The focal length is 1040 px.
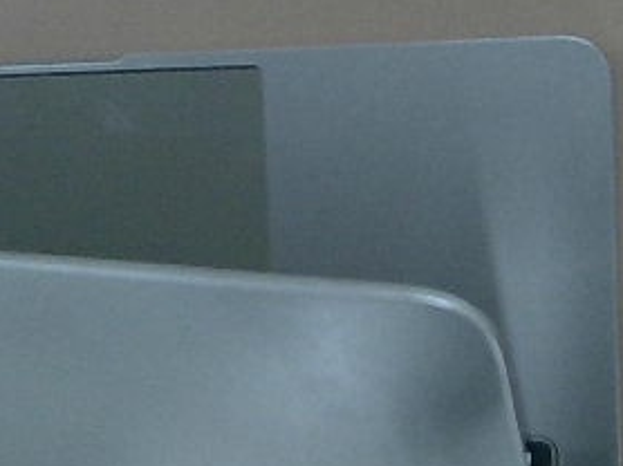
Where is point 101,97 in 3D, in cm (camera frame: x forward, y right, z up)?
(28.1, -5.7, 3.7)

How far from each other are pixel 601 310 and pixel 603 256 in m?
0.012

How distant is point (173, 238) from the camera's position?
27.8 cm

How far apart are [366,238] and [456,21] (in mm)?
57

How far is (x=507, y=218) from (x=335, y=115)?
49mm

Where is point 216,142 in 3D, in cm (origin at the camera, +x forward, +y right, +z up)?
(26.8, -2.5, 2.4)

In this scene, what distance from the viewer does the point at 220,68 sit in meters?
0.265

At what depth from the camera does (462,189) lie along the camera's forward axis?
24.4cm

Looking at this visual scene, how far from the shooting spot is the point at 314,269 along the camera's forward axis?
0.263 m

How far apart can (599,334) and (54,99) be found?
157 mm

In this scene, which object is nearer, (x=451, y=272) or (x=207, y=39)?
(x=451, y=272)

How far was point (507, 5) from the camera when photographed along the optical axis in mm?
239

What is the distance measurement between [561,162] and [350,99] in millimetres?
52

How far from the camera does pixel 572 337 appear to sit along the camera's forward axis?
0.240 meters

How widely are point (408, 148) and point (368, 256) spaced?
0.094 feet

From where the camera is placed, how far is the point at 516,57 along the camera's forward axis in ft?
0.769

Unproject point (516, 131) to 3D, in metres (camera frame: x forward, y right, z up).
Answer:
(0.237, 0.047, 0.023)

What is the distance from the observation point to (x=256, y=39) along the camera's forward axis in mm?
266

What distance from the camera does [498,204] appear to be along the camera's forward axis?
242 millimetres
